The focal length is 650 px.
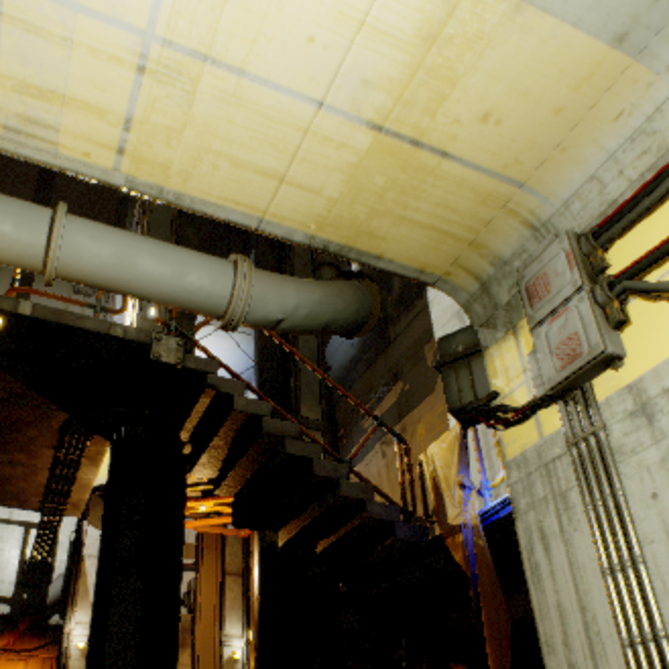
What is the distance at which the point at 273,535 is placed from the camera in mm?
10270

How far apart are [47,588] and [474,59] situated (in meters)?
13.4

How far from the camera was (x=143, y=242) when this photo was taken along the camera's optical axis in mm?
5226

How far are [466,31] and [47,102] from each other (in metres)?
2.76

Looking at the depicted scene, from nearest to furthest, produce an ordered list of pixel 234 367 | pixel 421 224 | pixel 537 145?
pixel 537 145 → pixel 421 224 → pixel 234 367

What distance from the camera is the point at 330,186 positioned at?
5355 mm

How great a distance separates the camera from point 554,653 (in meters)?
4.32

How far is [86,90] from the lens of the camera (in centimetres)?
458

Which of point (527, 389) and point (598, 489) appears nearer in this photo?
point (598, 489)

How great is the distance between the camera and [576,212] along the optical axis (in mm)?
5439

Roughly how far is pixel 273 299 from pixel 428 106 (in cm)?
183

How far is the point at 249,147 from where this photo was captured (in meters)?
5.02

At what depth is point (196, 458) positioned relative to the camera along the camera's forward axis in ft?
30.8

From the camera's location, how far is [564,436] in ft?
16.0

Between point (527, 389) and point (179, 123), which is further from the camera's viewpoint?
point (527, 389)

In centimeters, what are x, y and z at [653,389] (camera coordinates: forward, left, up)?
(435, -200, -39)

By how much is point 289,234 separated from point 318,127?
99 centimetres

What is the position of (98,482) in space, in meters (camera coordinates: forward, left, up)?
(12.24, 4.71, -2.96)

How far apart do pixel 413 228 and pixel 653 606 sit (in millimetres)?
3370

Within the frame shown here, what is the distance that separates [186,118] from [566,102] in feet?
8.59

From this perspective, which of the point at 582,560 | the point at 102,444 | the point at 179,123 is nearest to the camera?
the point at 582,560

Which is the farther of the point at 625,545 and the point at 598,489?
the point at 598,489

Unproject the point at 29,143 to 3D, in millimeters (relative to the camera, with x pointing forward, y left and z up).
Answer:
(4814, 2211, 1333)
